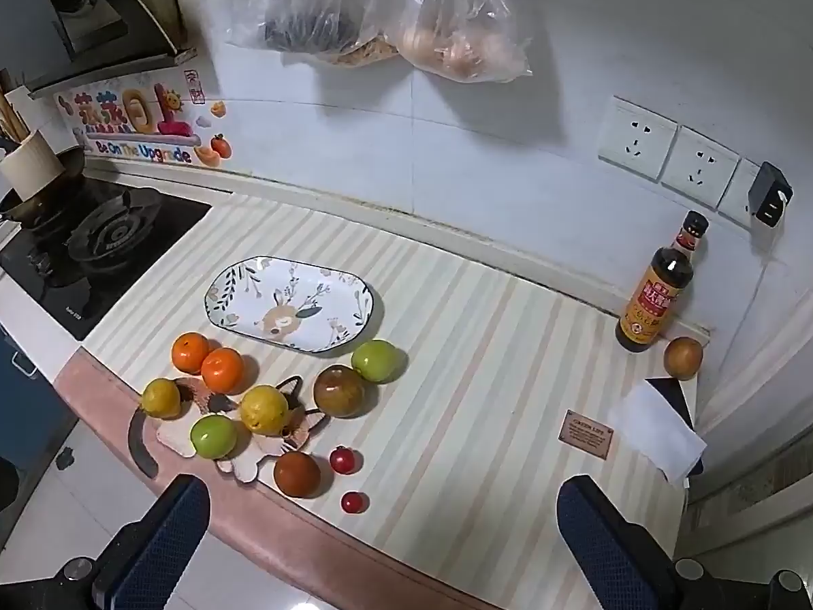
### The brown fruit located at column 296, row 474 width?
Options: 0.029 m | 0.054 m
0.054 m

### What's the distance from my viewpoint to the brown fruit located at column 296, row 474?
Options: 0.454 m | 0.646 m
0.454 m

### What's the distance from my viewpoint to the oval floral plate?
Options: 0.438 m | 0.636 m
0.636 m

### How far do you reckon the oval floral plate located at column 311, row 309 is from the brown fruit located at column 296, row 474?
Options: 0.275 m | 0.183 m
0.275 m

### How much is the distance from the orange located at column 224, row 367 to the sauce bottle located at column 671, row 271?
Options: 0.609 m | 0.341 m | 0.191 m | 0.107 m
0.609 m

### Depth estimate for the sauce bottle, please.
Options: 0.448 m | 0.842 m | 0.238 m
0.448 m

